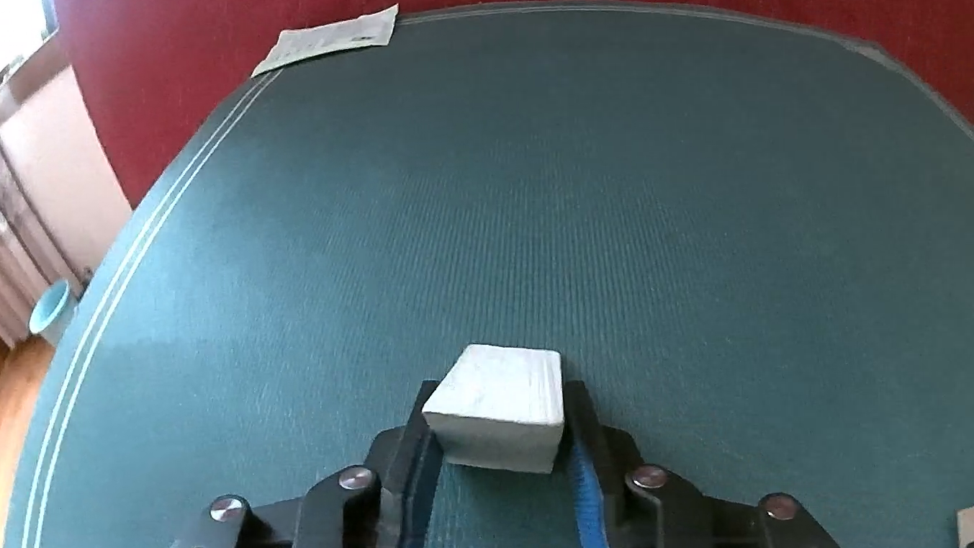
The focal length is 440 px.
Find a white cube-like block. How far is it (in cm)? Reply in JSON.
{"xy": [498, 407], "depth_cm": 9.6}
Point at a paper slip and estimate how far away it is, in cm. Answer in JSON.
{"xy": [366, 29], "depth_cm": 37.3}
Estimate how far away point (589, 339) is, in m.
0.144
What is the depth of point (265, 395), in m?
0.136
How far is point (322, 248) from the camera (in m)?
0.183
